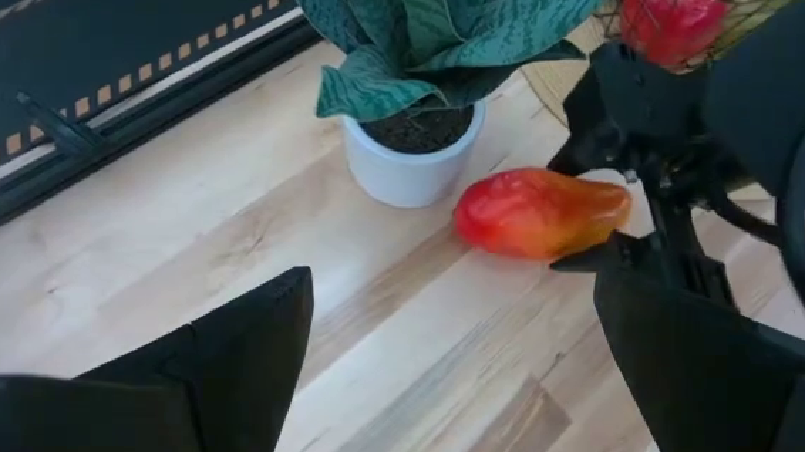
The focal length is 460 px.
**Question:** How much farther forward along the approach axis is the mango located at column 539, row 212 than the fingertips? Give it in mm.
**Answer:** 183 mm

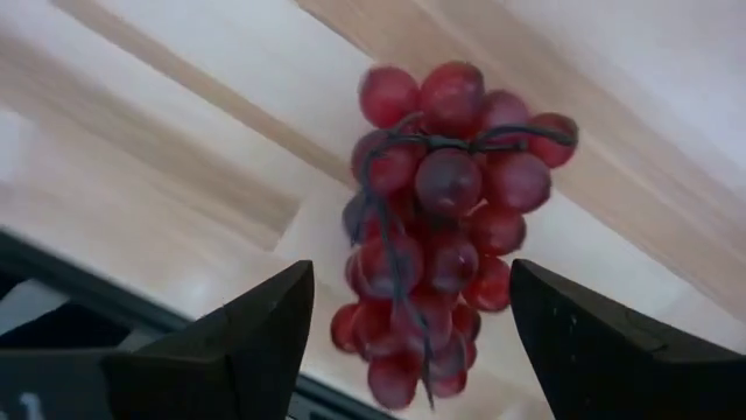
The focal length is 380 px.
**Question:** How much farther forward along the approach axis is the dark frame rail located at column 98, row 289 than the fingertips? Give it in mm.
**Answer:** 59 mm

